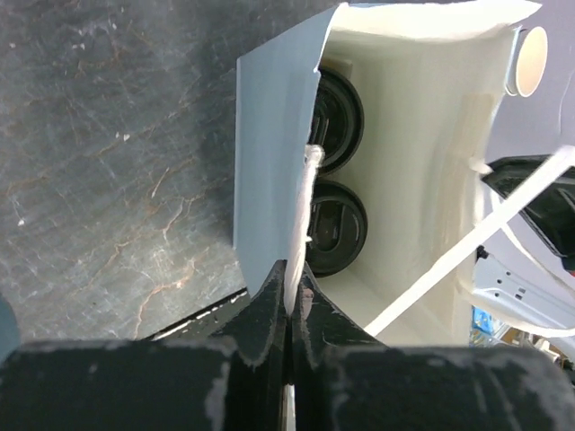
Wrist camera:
Work out how far point (213, 123) is from the camera's viewpoint.
A: 20.2 cm B: 40.4 cm C: 10.1 cm D: 80.8 cm

B

Distance from camera to point (506, 124) minus distance to point (374, 174): what is it?
A: 73.5 cm B: 26.3 cm C: 44.0 cm

C

Depth to point (210, 222), please.
A: 43.3 cm B: 21.9 cm

A

Could you estimate how far point (414, 373) is from the camera?
A: 5.6 cm B: 3.1 cm

B

Compute the depth of point (166, 71) in camera coordinates.
A: 12.4 cm B: 36.2 cm C: 21.2 cm D: 61.9 cm

B

